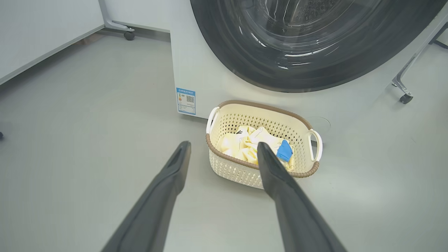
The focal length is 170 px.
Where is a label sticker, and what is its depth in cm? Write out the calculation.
Location: (186, 101)
Edges: (176, 102), (195, 101)
Apparent size = sqrt((195 - 176)^2 + (102 - 101)^2) = 19 px
Actual size: about 6.8 cm
Distance = focal length * actual size / apparent size = 170 * 6.8 / 19 = 60.8 cm
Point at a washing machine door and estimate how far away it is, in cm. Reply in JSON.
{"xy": [224, 52], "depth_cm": 42.3}
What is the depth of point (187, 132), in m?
0.614
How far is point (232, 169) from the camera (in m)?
0.429
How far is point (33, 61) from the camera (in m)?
0.701
